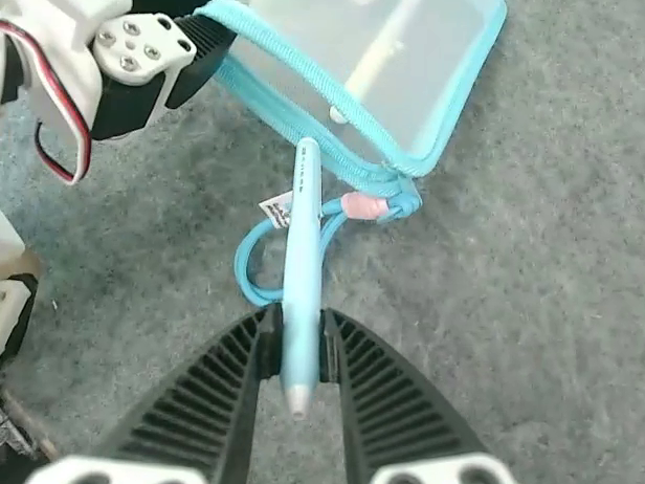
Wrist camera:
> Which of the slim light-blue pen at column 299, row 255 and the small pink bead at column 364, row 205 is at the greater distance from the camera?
the small pink bead
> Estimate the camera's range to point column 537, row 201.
about 318 millimetres
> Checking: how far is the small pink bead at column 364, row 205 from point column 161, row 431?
about 178 millimetres
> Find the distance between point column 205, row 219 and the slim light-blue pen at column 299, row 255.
about 155 millimetres
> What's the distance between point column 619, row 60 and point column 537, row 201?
about 134 millimetres
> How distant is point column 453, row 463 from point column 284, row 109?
about 178 millimetres
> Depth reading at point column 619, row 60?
about 346 millimetres
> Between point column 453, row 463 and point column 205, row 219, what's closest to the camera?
point column 453, row 463
